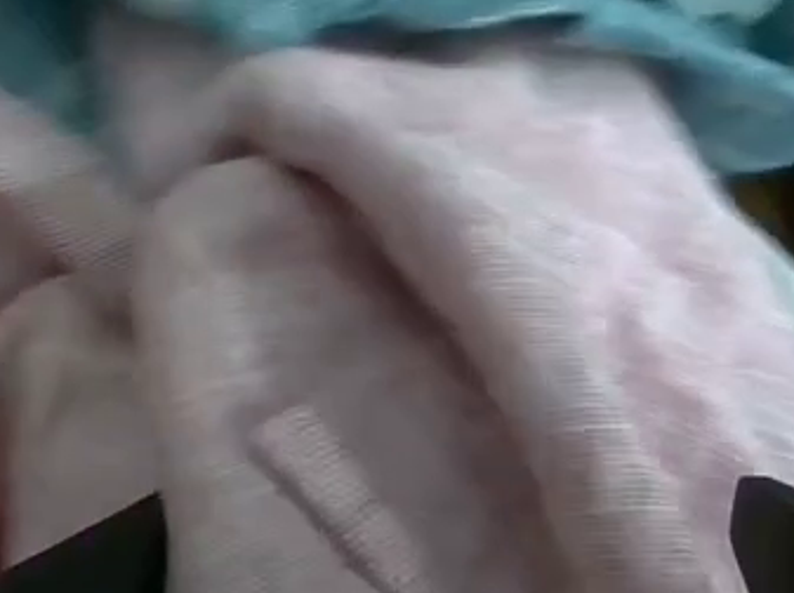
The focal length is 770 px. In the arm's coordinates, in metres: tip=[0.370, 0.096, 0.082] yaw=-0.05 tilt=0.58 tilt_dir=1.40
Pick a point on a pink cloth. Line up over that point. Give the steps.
Pink cloth: at (498, 455)
Going straight down, the gripper lands at: (486, 505)
Error right in the picture ≈ 0.002 m
Error up in the picture ≈ 0.007 m
Picture right, in the arm's axes = (cos(yaw), sin(yaw)) = (cos(-0.05), sin(-0.05)) = (0.999, -0.050)
Picture up, in the arm's axes = (-sin(yaw), cos(yaw)) = (0.050, 0.999)
Move = error right × picture right + error up × picture up = 0.002 × (0.999, -0.050) + 0.007 × (0.050, 0.999) = (0.002, 0.007) m
Target = tip + move = (0.370, 0.096) + (0.002, 0.007) = (0.372, 0.103) m
Distance to move = √(0.002² + 0.007²) = 0.007 m
Lined up already (within 0.02 m)? 0.007 < 0.02, so yes
